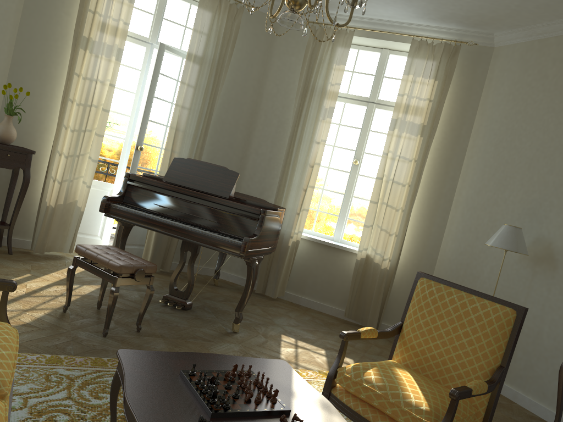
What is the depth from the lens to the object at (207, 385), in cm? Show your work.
Edge pixels: (210, 378), (203, 394)
Actual size parallel to the image plane ~ 6.8 cm
Apparent size = sqrt((210 - 203)**2 + (394 - 378)**2) = 17 px
Focal length ~ 490 px
Distance = focal length * actual size / apparent size = 490 * 6.8 / 17 = 196.0 cm
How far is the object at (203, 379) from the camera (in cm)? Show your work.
Edge pixels: (206, 372), (200, 387)
Actual size parallel to the image plane ~ 6.8 cm
Apparent size = sqrt((206 - 200)**2 + (387 - 372)**2) = 16 px
Distance = focal length * actual size / apparent size = 490 * 6.8 / 16 = 208.2 cm
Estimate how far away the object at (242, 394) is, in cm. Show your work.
Edge pixels: (180, 371), (289, 416)
Actual size parallel to the image plane ~ 49.8 cm
Apparent size = sqrt((289 - 180)**2 + (416 - 371)**2) = 118 px
Distance = focal length * actual size / apparent size = 490 * 49.8 / 118 = 206.8 cm
